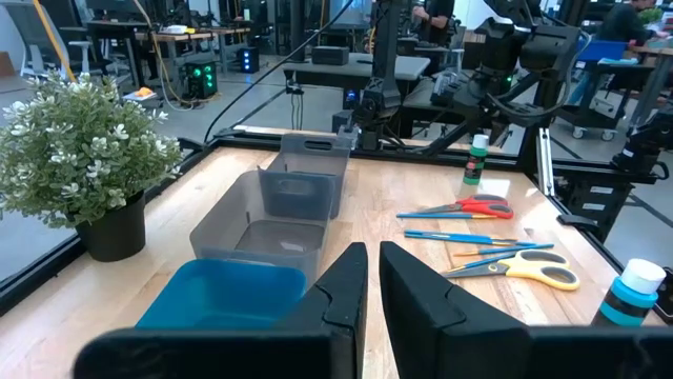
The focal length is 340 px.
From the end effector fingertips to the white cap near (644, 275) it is 34.1 cm.
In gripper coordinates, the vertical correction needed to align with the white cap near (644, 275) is 12.2 cm down.
